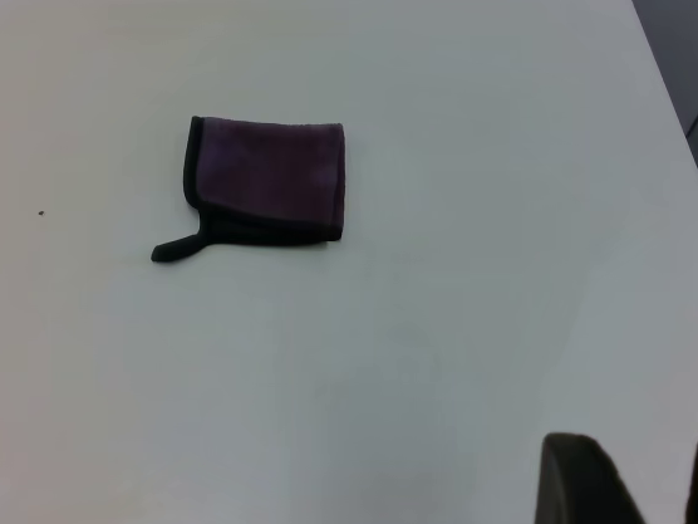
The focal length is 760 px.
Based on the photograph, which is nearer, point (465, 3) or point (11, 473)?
point (11, 473)

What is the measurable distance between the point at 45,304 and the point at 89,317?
3.2cm

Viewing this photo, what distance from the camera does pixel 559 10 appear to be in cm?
72.6

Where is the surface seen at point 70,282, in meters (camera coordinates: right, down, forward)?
(-0.194, 0.014, 0.533)

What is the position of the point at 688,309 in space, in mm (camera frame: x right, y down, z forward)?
(244, 35, 556)

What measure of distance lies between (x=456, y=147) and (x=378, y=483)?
0.938ft

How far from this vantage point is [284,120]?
2.065 feet

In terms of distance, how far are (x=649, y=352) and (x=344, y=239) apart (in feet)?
0.750

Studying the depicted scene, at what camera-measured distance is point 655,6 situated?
1071 millimetres

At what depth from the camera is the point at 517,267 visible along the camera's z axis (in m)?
0.566

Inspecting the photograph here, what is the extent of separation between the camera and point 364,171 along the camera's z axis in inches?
23.83

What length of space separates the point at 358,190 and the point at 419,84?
129 millimetres

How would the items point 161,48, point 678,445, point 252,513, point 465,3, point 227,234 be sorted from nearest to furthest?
point 252,513
point 678,445
point 227,234
point 161,48
point 465,3

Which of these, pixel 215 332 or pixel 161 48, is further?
pixel 161 48

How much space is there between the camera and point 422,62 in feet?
2.223

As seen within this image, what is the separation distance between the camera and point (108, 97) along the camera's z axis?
629 millimetres

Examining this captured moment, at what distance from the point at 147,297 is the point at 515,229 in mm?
277

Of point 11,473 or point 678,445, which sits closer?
point 11,473

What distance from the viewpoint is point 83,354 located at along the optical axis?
1.653ft

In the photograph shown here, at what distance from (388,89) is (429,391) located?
0.911ft

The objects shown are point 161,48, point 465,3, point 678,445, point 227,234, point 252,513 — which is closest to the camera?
point 252,513

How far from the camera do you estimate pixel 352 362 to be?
1.687 ft

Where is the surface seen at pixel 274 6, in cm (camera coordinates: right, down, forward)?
(-6.8, -23.2, 70.3)
